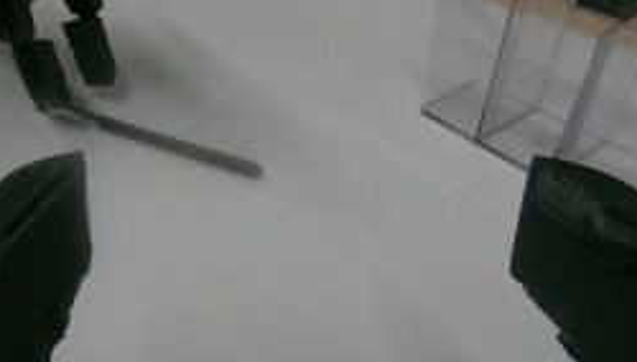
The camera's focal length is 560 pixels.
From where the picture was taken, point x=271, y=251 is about 249 mm away.
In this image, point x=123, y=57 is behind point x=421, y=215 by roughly 105 mm.
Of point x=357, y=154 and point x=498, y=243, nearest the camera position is point x=498, y=243.
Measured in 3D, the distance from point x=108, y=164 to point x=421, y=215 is 163 mm.
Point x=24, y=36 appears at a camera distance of 259 mm.
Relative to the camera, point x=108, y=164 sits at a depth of 286 mm.
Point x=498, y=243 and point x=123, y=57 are 272 mm apart.
